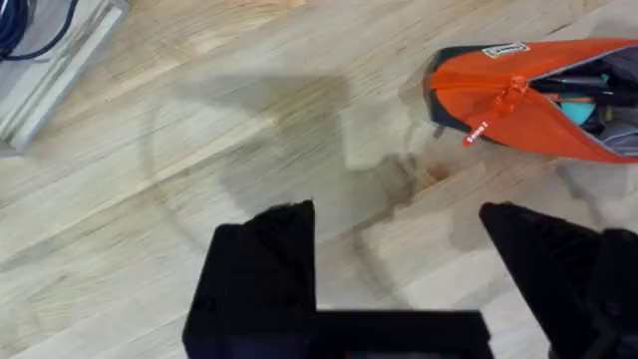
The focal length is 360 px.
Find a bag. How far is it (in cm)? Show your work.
Location: (488, 103)
Edges: (530, 43), (530, 151)
Span in pixels = 151 - 43 = 108 px
True span ≈ 10.1 cm
Distance from the camera = focal length * true span / span in pixels = 360 * 10.1 / 108 = 33.7 cm
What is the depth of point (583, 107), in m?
0.375
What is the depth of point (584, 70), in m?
0.365
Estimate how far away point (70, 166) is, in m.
0.359
